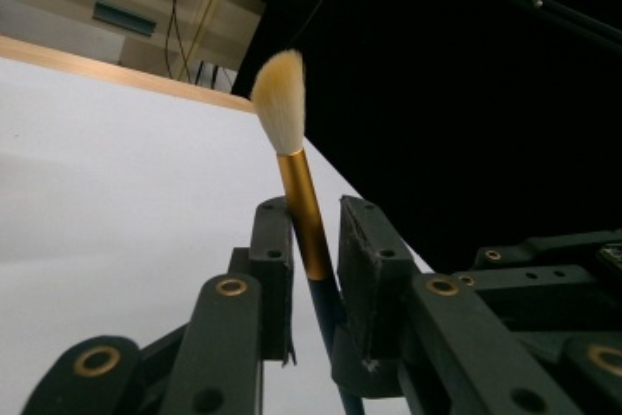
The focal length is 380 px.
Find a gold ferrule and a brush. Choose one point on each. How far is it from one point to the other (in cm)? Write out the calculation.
Gold ferrule: pixel (303, 206), depth ≈ 8.0 cm
Brush: pixel (277, 92), depth ≈ 7.5 cm
Gap across the image ≈ 2.3 cm
Depth gap = 8.0 - 7.5 = 0.5 cm
Total distance = √(gap across the image² + depth gap²) = √(2.3² + 0.5²) = 2.4 cm
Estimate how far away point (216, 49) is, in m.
1.54
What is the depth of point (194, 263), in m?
0.24
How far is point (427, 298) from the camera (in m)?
0.07
